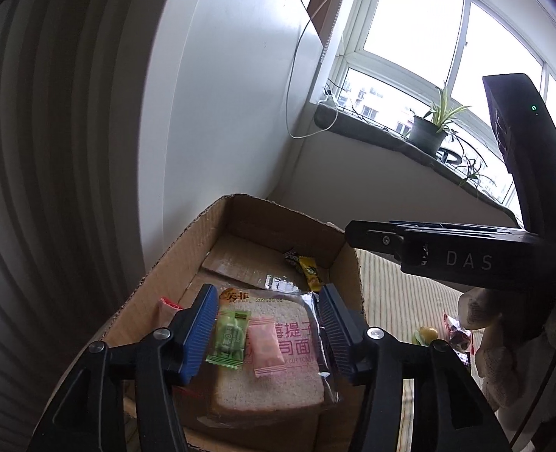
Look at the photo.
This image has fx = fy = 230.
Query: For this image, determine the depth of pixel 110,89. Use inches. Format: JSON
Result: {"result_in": 4.6}
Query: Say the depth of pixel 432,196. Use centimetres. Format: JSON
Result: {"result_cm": 67.6}
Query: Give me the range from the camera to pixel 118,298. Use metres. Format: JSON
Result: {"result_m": 0.265}
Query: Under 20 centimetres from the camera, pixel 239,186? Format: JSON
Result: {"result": false}
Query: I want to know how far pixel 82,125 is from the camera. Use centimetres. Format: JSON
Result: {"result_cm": 14.3}
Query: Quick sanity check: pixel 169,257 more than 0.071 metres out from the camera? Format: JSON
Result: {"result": true}
